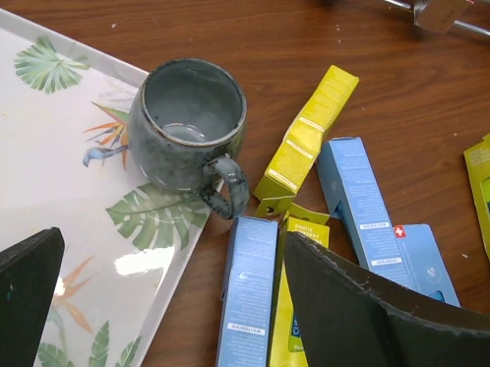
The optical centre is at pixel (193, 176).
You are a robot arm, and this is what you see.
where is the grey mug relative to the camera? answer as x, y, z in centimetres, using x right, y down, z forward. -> -0.4, -5.9, 34.8
